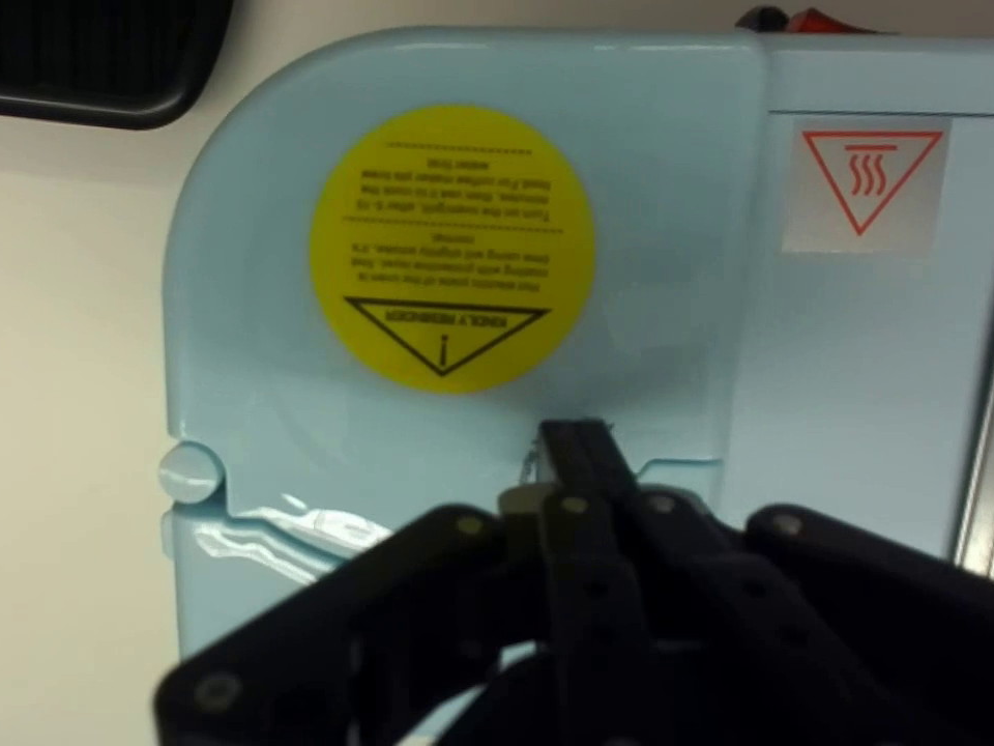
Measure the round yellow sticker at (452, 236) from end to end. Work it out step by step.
True size ≈ 6.4 cm
Opposite edges: (452, 106), (452, 393)
Apparent size = 393 − 106 = 287 px
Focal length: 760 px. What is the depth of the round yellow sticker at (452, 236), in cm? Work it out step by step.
Depth = focal length × true size / apparent size = 760 × 6.4 / 287 = 16.9 cm
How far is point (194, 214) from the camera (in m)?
0.172
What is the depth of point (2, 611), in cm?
42.4
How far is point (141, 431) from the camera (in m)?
0.398
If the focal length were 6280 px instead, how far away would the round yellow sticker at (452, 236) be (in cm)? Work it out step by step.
Depth = focal length × true size / apparent size = 6280 × 6.4 / 287 = 140.0 cm
